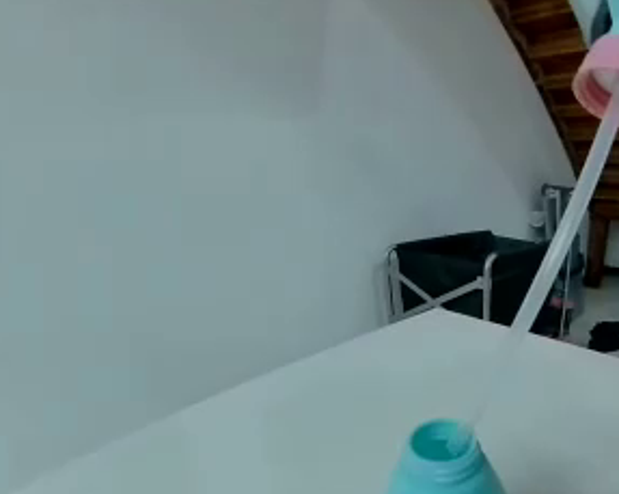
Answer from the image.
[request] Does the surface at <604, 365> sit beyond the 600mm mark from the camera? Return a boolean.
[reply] False
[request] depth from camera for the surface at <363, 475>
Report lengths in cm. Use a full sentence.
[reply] The distance from the camera to the surface at <363, 475> is 23.6cm.
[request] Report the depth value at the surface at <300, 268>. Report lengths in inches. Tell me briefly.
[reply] The surface at <300, 268> appears at a camera distance of 48.1in.
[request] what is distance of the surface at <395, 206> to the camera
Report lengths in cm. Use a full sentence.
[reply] Seen from the camera, the surface at <395, 206> lies at a depth of 140.4cm.
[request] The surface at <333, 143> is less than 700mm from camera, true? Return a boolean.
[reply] False
